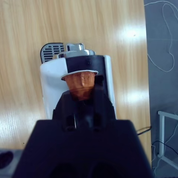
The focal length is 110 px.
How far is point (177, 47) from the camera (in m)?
1.651
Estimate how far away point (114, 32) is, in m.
0.381
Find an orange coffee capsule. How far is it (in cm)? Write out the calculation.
Location: (81, 84)
Endpoints: (79, 71), (81, 100)
Span in pixels = sqrt((81 - 79)^2 + (100 - 71)^2) = 29 px
Physical span: about 2.8 cm
Depth = focal length * physical span / span in pixels = 110 * 2.8 / 29 = 10.6 cm
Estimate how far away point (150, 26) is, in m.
1.415
